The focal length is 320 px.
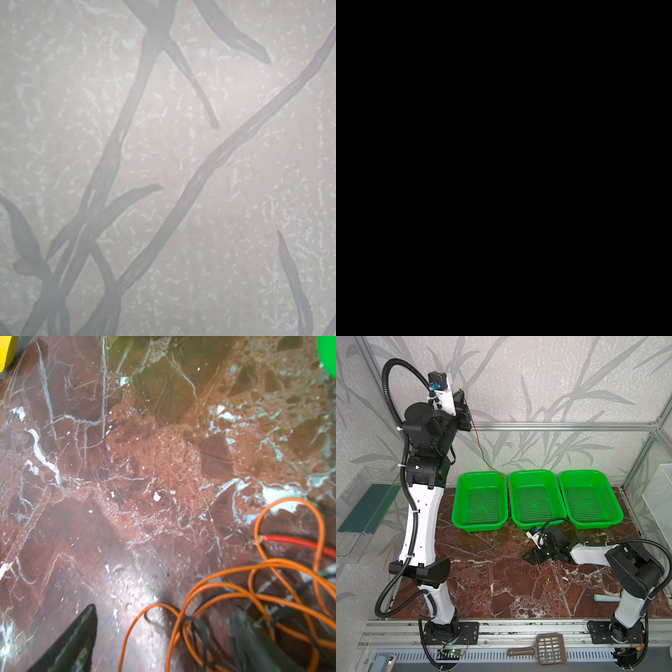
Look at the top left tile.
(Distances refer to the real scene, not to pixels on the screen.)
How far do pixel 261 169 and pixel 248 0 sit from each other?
0.640 feet

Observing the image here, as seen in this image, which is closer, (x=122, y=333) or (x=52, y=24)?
(x=52, y=24)

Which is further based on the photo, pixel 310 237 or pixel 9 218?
pixel 310 237

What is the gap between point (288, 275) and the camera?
0.43 metres

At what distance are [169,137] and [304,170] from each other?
0.19 m

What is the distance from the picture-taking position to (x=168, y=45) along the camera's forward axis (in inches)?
15.42

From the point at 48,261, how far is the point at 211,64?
295mm

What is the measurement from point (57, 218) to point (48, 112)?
0.11 m

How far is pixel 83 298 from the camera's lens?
0.40 meters

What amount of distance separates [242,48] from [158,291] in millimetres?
308

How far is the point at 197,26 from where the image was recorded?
0.39 m

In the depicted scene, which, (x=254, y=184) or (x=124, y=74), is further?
(x=254, y=184)

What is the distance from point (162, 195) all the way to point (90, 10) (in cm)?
21.0

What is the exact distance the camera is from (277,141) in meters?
0.41

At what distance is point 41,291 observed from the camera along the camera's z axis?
39.5 cm

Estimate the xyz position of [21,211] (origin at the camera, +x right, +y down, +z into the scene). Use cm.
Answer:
(-16.4, 4.9, 38.8)

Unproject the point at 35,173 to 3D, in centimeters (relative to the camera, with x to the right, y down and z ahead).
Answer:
(-14.8, 0.7, 38.7)

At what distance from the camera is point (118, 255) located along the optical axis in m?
0.40

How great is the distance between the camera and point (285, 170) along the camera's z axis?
0.42 meters

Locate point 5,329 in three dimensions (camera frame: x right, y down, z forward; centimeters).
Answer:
(-18.9, 18.0, 39.2)

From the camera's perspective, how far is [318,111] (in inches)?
16.41
